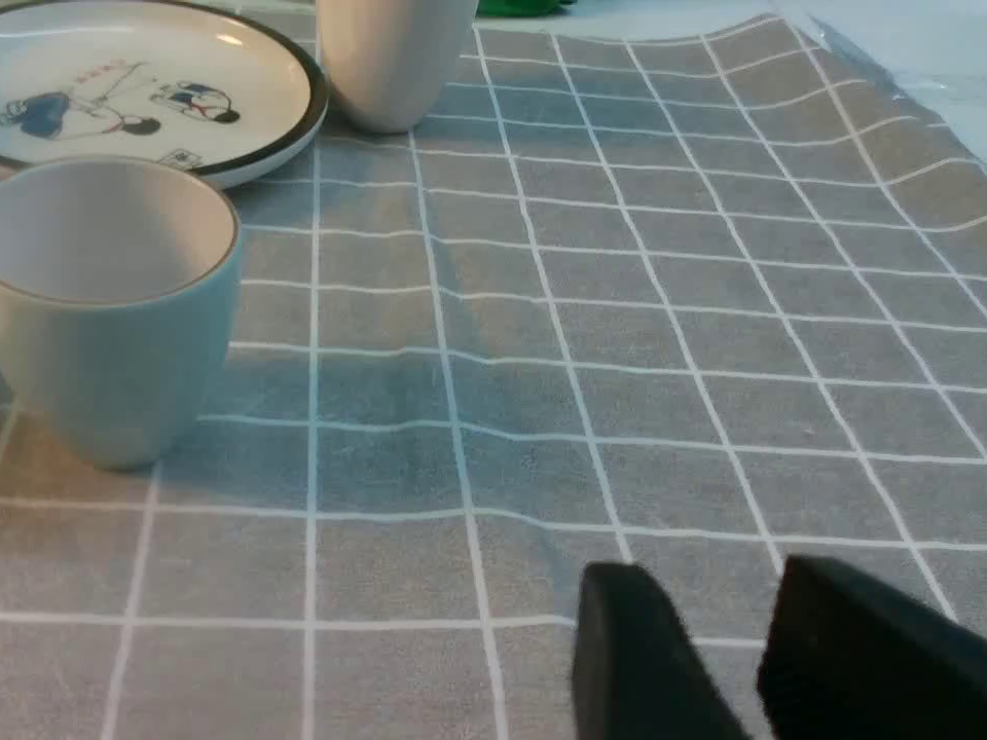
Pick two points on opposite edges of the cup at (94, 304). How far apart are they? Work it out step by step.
Actual size: about 9.0 cm
Endpoints: (86, 457), (103, 156)
Size in the image = sqrt((103 - 86)^2 + (457 - 156)^2) = 301 px
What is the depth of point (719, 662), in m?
0.26
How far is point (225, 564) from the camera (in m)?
0.27
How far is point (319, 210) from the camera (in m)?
0.41
